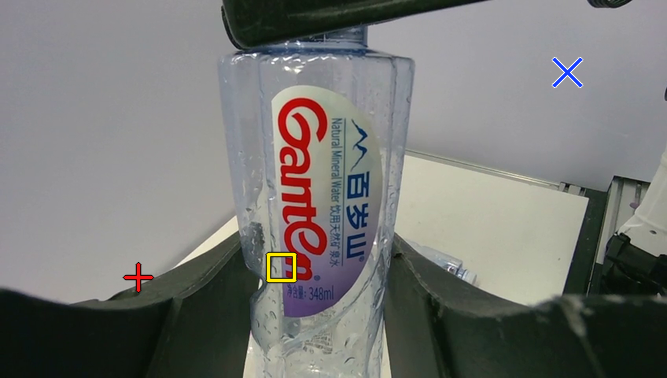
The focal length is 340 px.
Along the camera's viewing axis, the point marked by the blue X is 67 centimetres out.
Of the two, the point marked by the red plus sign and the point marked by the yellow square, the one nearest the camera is the point marked by the yellow square.
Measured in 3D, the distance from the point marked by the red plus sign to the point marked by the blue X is 97 centimetres.
